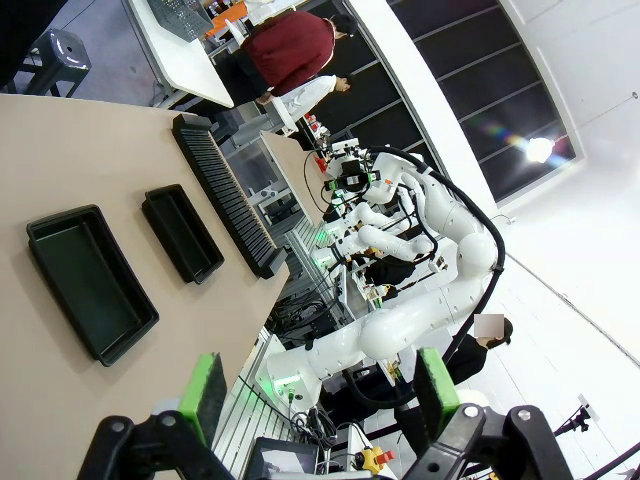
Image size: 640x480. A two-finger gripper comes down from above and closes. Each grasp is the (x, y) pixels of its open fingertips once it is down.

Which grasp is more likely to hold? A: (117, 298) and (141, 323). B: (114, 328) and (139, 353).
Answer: B

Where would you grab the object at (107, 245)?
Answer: [[36, 299], [66, 286]]

